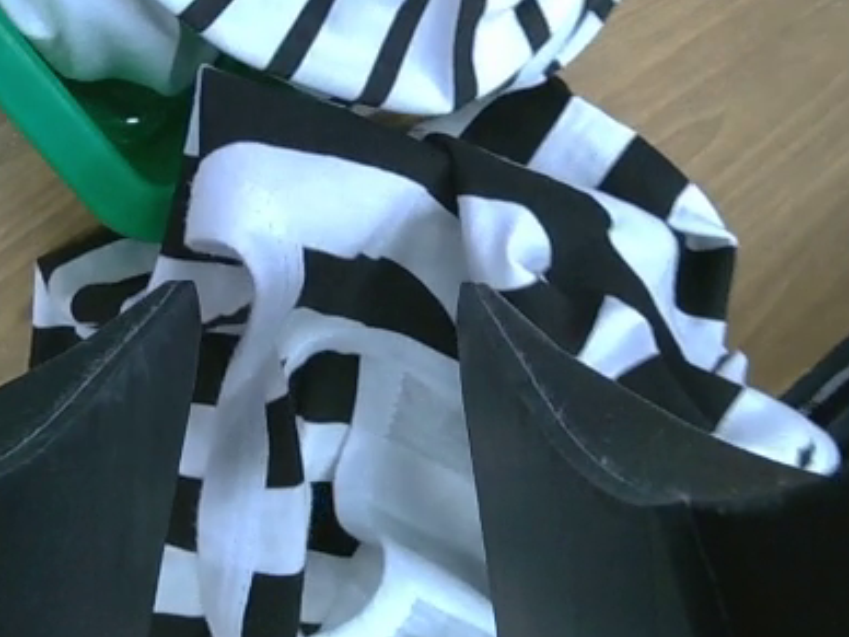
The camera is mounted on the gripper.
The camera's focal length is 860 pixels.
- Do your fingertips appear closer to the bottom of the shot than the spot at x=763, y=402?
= no
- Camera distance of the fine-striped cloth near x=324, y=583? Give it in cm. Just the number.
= 21.2
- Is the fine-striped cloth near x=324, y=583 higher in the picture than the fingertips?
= no
